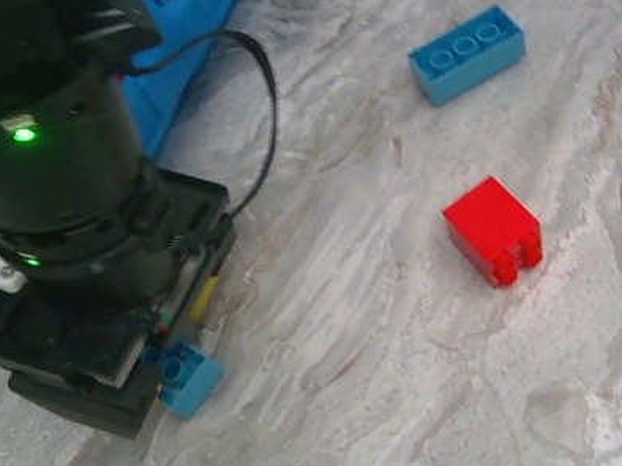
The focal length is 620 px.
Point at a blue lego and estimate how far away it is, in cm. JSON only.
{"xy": [485, 45], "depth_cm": 36.7}
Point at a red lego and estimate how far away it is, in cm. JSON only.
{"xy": [493, 229], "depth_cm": 29.7}
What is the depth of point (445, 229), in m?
0.340
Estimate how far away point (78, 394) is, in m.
0.255
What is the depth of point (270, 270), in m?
0.358
